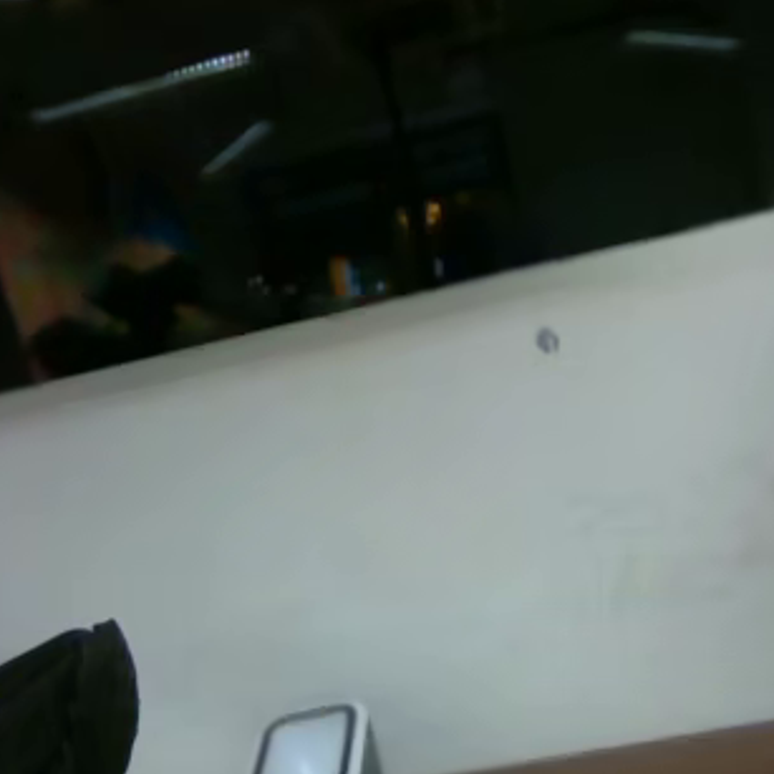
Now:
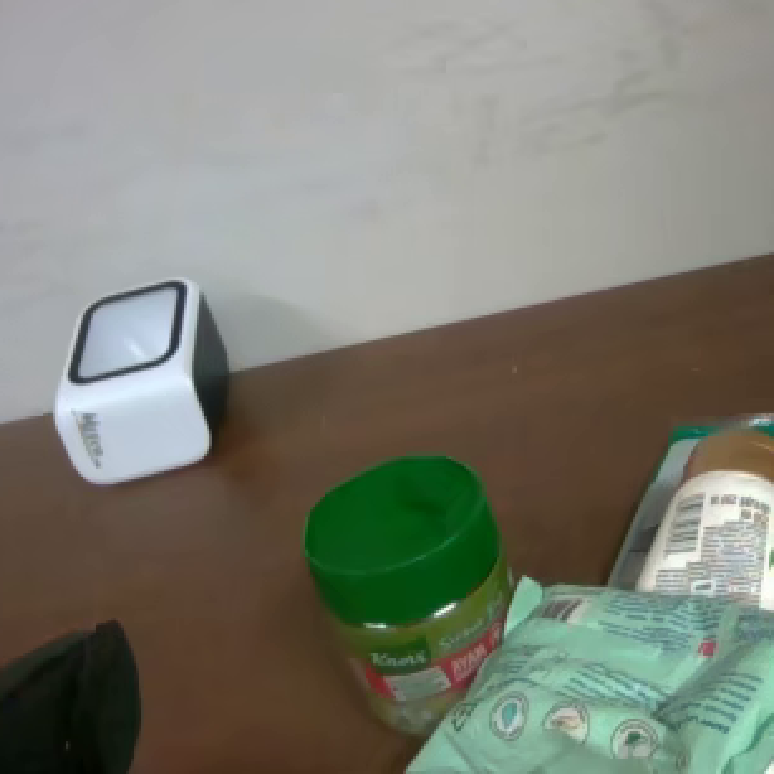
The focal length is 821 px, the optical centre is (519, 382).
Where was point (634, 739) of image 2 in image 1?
out of view
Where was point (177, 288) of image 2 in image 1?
[348, 712]
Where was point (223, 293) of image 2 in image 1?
[385, 708]
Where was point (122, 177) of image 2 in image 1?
[313, 606]
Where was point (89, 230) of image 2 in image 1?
[278, 648]
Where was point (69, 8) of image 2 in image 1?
[297, 476]
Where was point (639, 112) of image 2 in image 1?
[762, 567]
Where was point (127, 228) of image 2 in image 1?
[310, 648]
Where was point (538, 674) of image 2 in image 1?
out of view
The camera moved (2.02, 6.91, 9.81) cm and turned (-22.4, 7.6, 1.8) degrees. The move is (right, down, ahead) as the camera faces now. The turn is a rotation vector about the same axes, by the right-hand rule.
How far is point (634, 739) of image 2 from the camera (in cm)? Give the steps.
Same point in image 1: out of view, so can't triangulate
Estimated depth ~ 19.9 cm
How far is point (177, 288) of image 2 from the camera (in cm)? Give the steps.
Same point in image 1: (348, 712)
Lens distortion: small
Without the rotation = (348, 712) rotated by (22.4, -7.6, -1.8) degrees = (252, 386)
Disparity in y = 386 - 288 = 98 px
Pixels from centre = 386 - 382 = 4 px
Depth = (focal length * move down - pixels from centre * move ahead) / disparity = (821 * 6.91 - 4 * 9.81) / 98 = (5673.11 - 39.24) / 98 = 5633.87 / 98 = 57.5 cm
